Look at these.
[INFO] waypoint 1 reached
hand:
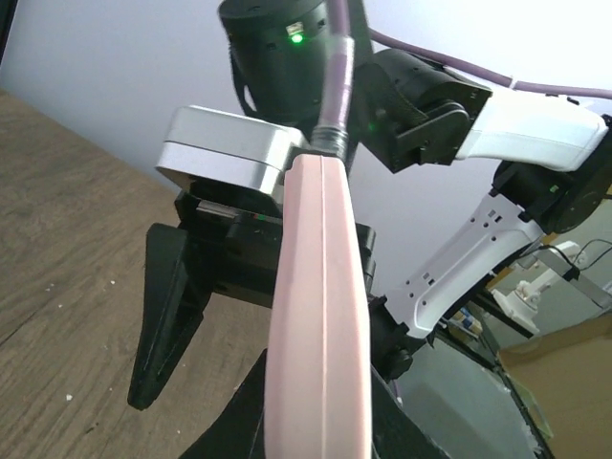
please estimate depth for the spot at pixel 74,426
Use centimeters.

31

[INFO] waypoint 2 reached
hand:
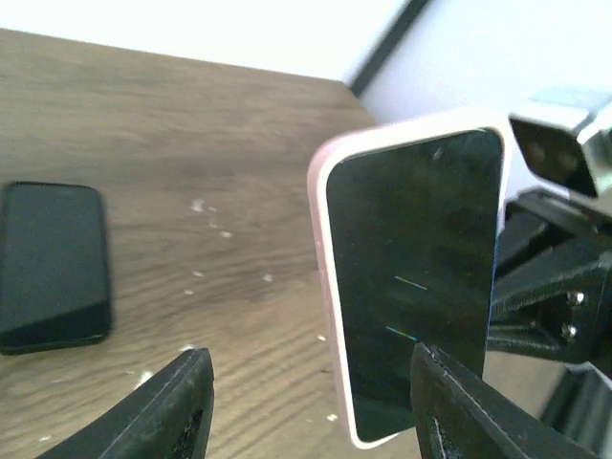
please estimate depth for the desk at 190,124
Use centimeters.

49

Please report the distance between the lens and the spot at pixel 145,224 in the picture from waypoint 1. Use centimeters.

58

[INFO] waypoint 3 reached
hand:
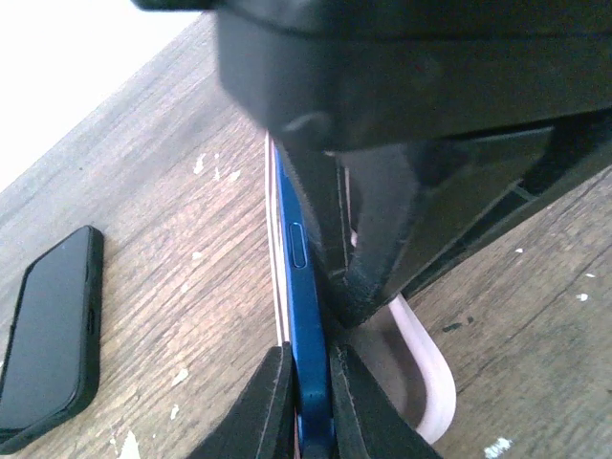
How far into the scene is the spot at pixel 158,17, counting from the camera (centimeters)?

47

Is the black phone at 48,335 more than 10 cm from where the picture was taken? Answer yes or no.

Yes

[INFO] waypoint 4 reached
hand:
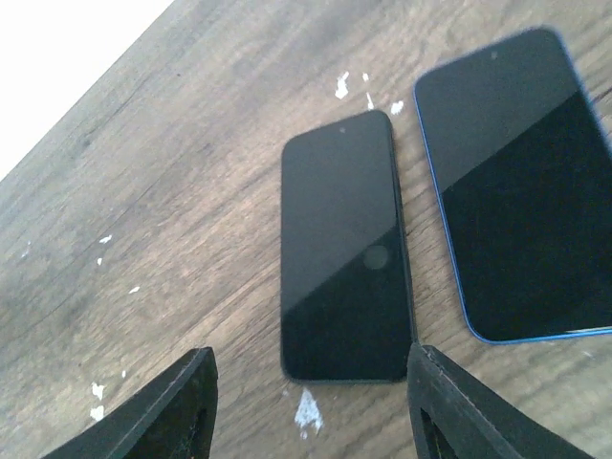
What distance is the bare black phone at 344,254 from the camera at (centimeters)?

20

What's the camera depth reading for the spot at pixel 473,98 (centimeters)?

19

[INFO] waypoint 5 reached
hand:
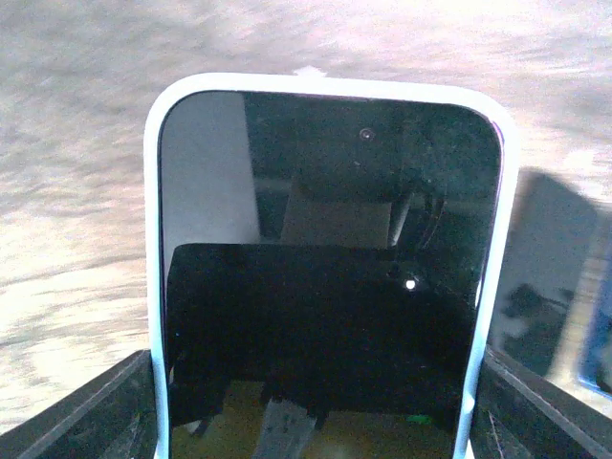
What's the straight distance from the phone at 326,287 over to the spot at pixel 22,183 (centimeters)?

23

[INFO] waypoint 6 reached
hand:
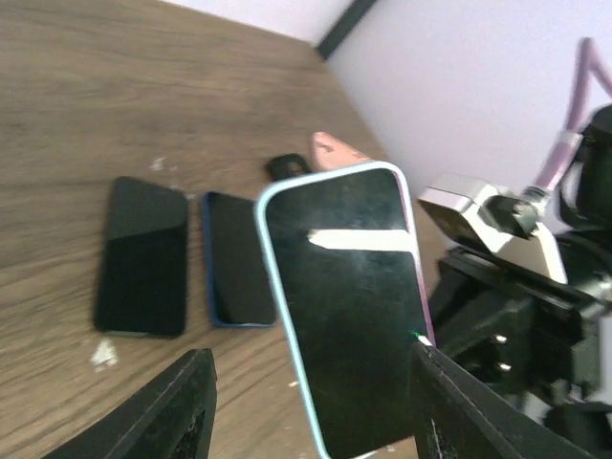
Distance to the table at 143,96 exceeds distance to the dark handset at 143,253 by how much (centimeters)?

10

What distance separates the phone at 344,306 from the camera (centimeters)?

18

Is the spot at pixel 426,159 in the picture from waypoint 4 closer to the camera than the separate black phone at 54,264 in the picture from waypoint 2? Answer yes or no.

Yes

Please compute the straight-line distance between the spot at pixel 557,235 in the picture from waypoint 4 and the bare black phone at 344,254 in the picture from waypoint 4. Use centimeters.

10

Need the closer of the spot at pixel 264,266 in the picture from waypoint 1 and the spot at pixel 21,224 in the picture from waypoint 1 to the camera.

spot at pixel 264,266 in the picture from waypoint 1

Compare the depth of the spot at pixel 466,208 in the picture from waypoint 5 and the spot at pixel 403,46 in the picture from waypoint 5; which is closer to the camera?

spot at pixel 466,208 in the picture from waypoint 5

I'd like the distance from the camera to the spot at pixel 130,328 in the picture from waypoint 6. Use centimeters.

28

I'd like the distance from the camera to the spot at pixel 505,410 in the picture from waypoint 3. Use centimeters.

13

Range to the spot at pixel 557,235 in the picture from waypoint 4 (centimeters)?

15

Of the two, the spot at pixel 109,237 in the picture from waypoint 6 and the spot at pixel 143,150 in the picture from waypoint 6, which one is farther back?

spot at pixel 143,150 in the picture from waypoint 6

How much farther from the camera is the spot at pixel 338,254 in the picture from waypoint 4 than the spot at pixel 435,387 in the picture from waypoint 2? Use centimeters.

12

